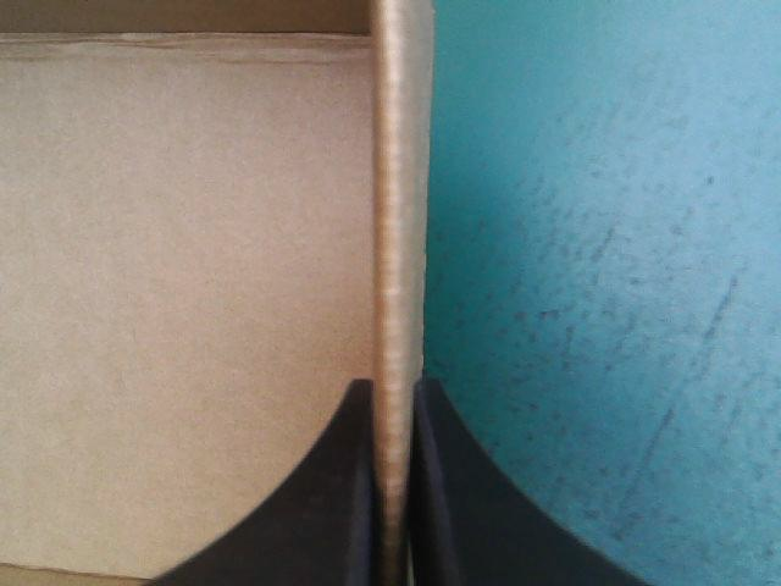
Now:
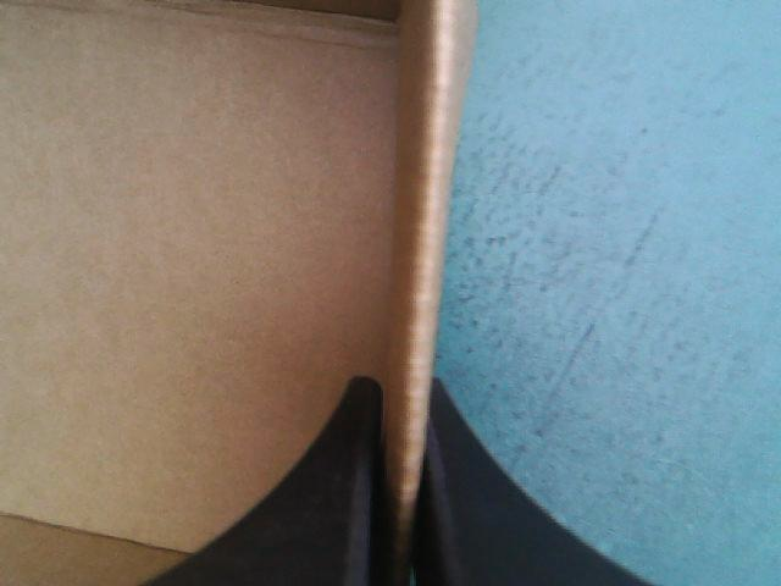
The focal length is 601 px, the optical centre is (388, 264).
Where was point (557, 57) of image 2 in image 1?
[598, 111]
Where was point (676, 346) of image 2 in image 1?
[780, 436]
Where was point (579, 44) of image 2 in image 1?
[622, 93]
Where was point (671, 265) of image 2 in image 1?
[762, 333]
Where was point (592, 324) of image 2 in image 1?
[670, 409]
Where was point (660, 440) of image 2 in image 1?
[769, 546]
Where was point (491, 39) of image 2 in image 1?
[523, 102]
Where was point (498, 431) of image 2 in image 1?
hidden
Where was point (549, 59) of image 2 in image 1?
[590, 113]
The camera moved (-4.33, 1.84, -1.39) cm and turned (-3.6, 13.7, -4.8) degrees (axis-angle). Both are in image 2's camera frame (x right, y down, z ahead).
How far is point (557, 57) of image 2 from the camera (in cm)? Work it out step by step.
Match in image 1: (598, 111)
Lens distortion: small
Without the rotation = (598, 111) rotated by (3.6, -13.7, 4.8) degrees = (462, 91)
Shift in x = 462 − 557 = -95 px
Pixels from centre = 462 − 388 = 74 px
Depth = (focal length × move right − pixels from centre × move ahead) / shift = (601 × (-4.33) − 74 × (-1.39)) / (-95) = (-2602.33 − (-102.86)) / (-95) = -2499.47 / (-95) = 26.3 cm
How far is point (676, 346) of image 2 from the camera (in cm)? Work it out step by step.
Match in image 1: (780, 436)
Lens distortion: small
Without the rotation = (780, 436) rotated by (3.6, -13.7, 4.8) degrees = (584, 402)
Shift in x = 584 − 676 = -92 px
Pixels from centre = 584 − 388 = 196 px
Depth = (focal length × move right − pixels from centre × move ahead) / shift = (601 × (-4.33) − 196 × (-1.39)) / (-92) = (-2602.33 − (-272.44)) / (-92) = -2329.89 / (-92) = 25.3 cm
